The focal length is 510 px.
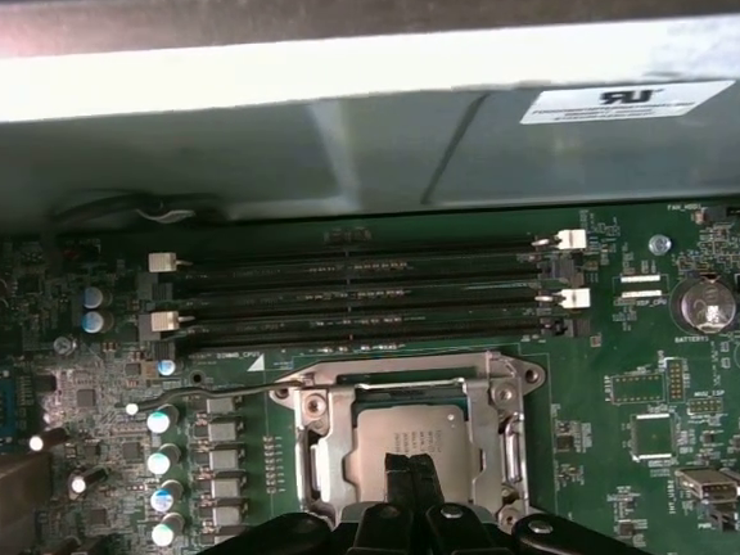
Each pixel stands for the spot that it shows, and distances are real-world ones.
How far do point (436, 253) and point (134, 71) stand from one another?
153 millimetres

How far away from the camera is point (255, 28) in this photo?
44 mm

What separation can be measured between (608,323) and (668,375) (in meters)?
0.03

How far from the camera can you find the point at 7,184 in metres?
0.13

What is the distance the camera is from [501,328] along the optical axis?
0.19 metres

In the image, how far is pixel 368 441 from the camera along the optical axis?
18.3cm

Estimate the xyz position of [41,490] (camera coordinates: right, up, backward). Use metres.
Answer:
(-0.121, -0.078, -0.187)

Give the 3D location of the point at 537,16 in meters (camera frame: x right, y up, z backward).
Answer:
(0.015, 0.023, -0.044)

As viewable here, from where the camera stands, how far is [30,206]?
158 millimetres

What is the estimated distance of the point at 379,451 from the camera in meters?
0.18

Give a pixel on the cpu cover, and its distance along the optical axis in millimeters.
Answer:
(328,440), 183 millimeters

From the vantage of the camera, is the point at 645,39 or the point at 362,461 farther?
the point at 362,461

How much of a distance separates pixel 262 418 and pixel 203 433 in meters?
0.02

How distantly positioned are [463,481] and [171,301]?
122 mm

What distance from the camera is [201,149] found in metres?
0.12

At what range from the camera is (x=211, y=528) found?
7.50 inches

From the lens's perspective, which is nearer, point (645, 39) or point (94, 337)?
point (645, 39)
